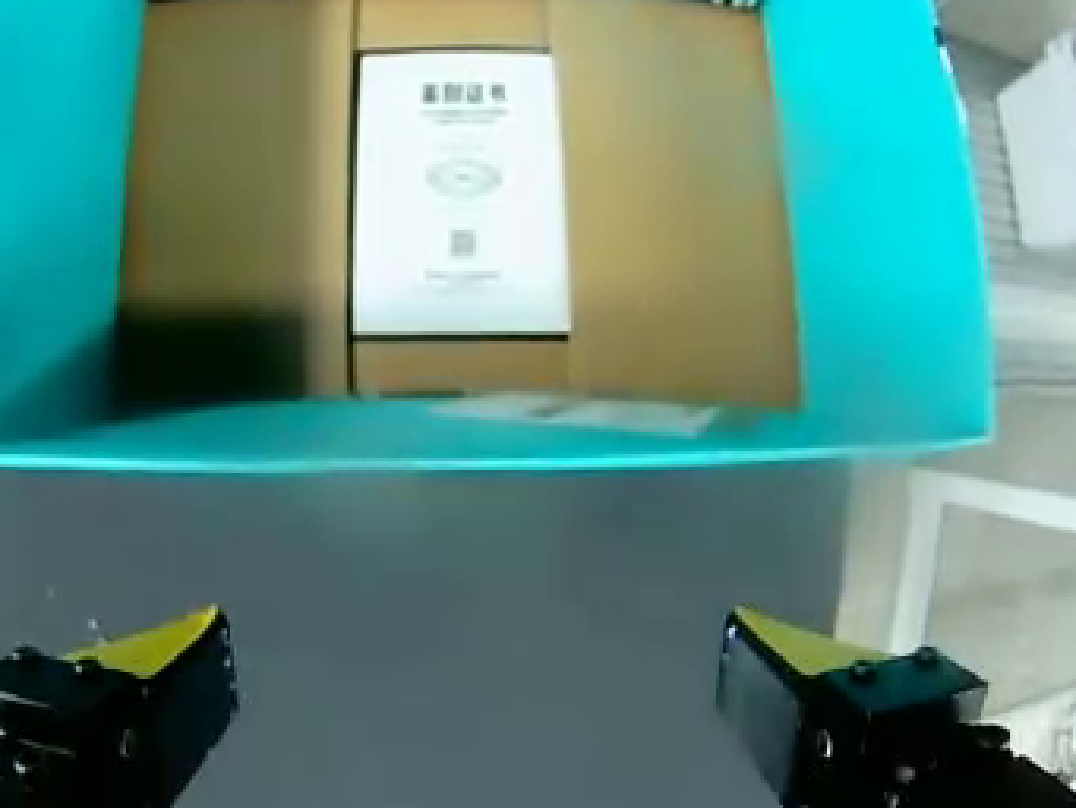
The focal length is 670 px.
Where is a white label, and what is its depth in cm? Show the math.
Position in the image: (462, 250)
Edge pixels: (354, 194), (563, 194)
Span in pixels = 563 - 354 = 209 px
True span ≈ 11.2 cm
Distance from the camera = focal length × true span / span in pixels = 670 × 11.2 / 209 = 35.9 cm
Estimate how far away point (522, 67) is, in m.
0.345
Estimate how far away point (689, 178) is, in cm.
34.5
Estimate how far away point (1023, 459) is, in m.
1.022
